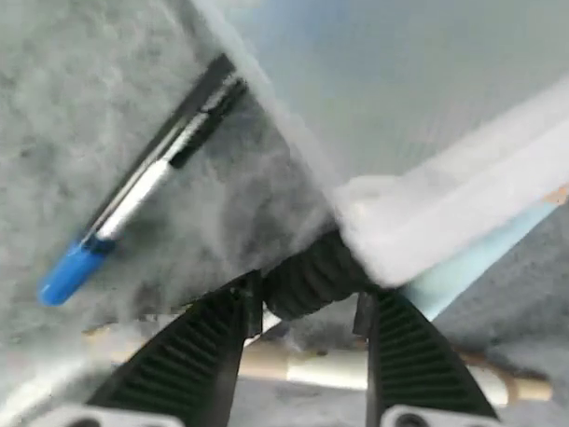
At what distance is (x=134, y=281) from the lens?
0.15 metres

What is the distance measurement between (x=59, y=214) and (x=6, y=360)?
0.222 ft

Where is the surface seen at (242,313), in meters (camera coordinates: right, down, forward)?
(-0.012, 0.029, 0.121)

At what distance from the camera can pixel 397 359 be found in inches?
3.71

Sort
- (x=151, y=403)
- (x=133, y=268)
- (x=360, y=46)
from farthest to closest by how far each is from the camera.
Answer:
(x=133, y=268) > (x=360, y=46) > (x=151, y=403)

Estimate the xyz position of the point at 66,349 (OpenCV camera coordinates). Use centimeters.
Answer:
(-8.2, 5.1, 16.1)

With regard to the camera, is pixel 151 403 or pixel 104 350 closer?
pixel 151 403

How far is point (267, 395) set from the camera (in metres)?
0.17

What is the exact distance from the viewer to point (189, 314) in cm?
10.9

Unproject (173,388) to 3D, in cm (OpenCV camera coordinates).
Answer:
(-2.3, 3.5, 8.6)

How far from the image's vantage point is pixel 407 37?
10.9 cm

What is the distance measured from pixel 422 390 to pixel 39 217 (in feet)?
0.42

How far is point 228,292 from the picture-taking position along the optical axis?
0.12 metres

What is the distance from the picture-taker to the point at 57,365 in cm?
16.4

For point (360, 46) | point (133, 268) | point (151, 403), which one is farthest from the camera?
point (133, 268)

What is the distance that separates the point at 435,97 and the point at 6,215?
0.455 ft

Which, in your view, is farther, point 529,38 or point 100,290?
point 100,290

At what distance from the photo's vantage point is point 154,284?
15.3 centimetres

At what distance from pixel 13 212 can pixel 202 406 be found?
10.2cm

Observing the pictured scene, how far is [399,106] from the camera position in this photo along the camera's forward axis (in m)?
0.11

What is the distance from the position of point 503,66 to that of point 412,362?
0.249 feet

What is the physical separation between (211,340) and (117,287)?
0.07m

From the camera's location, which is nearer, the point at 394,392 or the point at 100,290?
the point at 394,392
